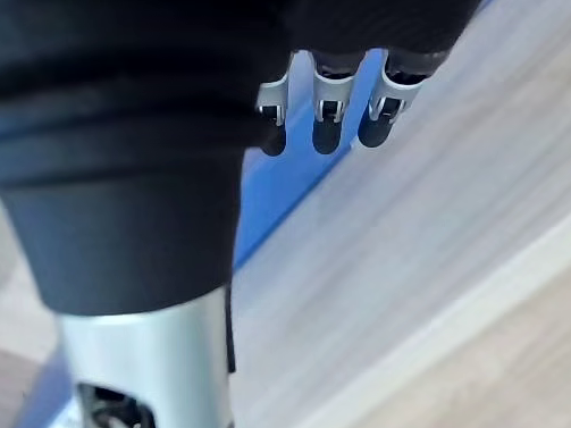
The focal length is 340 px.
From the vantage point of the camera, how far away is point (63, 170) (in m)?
0.047

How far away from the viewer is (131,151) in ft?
0.150

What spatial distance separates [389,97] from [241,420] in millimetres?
193

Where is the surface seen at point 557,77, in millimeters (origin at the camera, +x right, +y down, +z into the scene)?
(114, -57, 146)

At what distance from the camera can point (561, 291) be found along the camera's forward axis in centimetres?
13.7

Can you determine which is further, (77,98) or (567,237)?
(567,237)

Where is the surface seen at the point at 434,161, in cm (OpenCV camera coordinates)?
(7.7, -2.7, 17.9)

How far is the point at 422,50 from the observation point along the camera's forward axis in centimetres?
8.2

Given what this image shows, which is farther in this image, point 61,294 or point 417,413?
point 417,413

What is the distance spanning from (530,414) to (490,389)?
2.7cm

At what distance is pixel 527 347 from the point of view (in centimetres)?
15.0

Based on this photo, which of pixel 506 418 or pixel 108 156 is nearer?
pixel 108 156

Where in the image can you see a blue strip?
(297, 181)

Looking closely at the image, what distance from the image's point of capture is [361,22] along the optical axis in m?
0.068

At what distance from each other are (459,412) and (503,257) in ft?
0.288

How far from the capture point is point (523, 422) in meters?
0.166

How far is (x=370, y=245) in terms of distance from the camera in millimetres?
184

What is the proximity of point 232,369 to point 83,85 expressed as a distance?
6.5 cm
